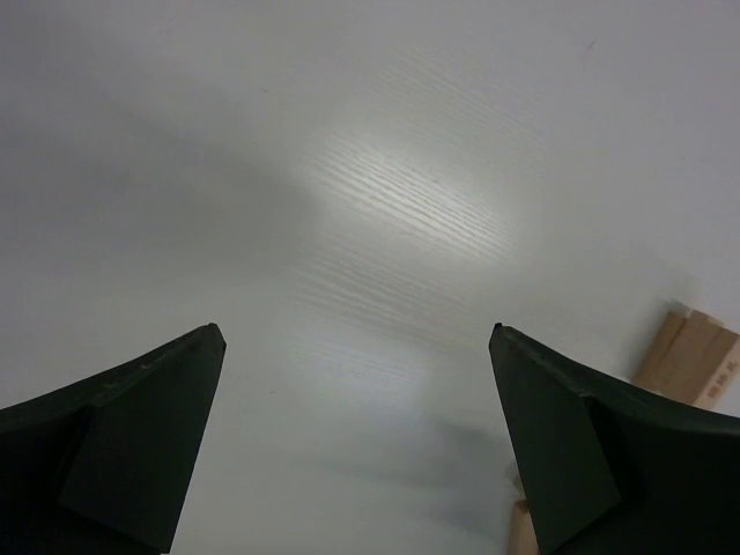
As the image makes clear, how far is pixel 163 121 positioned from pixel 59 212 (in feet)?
0.245

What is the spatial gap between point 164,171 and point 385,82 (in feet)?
0.448

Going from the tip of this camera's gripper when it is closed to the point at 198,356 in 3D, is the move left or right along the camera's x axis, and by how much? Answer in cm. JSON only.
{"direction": "left", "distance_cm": 4.3}

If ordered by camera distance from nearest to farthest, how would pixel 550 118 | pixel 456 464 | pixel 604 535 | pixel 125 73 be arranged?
pixel 604 535 → pixel 125 73 → pixel 550 118 → pixel 456 464

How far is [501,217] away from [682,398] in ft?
0.729

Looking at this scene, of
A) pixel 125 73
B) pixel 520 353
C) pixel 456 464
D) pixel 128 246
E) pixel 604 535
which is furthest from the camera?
pixel 456 464

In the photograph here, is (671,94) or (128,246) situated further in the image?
(671,94)

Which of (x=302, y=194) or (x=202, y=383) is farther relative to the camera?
(x=302, y=194)

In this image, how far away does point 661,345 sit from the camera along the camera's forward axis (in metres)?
0.392

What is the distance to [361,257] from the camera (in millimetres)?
298

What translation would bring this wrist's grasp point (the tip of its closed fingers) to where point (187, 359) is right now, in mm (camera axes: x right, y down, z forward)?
(-43, 3, -28)

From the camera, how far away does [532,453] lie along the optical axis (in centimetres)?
11.1

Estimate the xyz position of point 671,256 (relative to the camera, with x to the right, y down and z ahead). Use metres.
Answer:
(0.246, -0.018, 0.372)

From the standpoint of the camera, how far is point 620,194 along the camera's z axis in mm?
338

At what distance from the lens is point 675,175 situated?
1.136 feet

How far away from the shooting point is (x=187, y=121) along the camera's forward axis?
0.807 feet

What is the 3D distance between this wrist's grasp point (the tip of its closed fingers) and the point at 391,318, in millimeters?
171

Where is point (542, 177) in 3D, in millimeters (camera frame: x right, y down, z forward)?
(118, -71, 316)

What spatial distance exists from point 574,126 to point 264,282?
0.234 meters

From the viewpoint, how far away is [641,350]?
1.309ft

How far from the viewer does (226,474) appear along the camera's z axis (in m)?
0.324

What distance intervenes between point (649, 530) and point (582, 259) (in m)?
0.309

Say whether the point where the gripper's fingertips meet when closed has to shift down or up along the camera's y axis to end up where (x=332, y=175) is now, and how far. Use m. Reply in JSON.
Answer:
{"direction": "up", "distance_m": 0.081}

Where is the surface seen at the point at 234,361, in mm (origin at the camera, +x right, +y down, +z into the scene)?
(-92, 55, 297)

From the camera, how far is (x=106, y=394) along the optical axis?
88 mm

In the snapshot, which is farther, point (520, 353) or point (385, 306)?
point (385, 306)

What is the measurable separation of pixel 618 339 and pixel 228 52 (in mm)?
366
